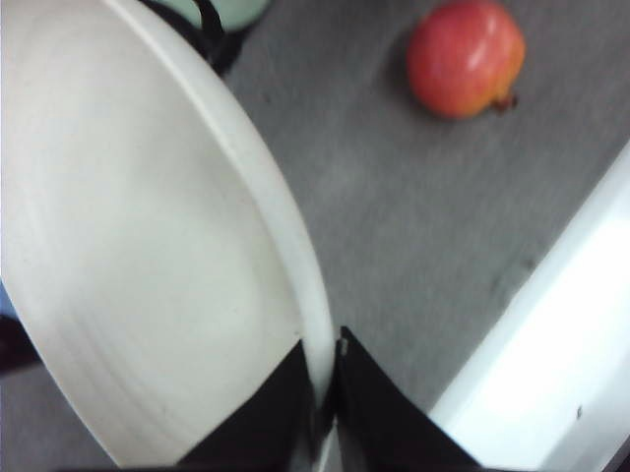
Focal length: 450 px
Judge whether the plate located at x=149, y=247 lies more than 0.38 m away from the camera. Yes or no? No
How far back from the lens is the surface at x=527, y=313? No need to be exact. The surface at x=527, y=313 lies at roughly 0.34 m from the camera.
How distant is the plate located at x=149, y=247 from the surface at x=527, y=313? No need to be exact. A straight line from the surface at x=527, y=313 to the plate located at x=149, y=247 would be 0.29 m long.
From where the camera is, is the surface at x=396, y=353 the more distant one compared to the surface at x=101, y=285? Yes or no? Yes
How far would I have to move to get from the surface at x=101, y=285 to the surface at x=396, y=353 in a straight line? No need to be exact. Measured in 3D, the distance from the surface at x=101, y=285 to the surface at x=396, y=353 is 0.23 m.
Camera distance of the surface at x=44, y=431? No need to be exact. The surface at x=44, y=431 has a depth from the camera of 0.40 m.
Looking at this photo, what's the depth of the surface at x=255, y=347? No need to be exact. The camera sees the surface at x=255, y=347 at a depth of 0.15 m.
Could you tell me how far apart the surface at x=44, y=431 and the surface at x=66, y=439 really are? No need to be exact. The direct distance between the surface at x=44, y=431 and the surface at x=66, y=439 works out to 0.02 m.
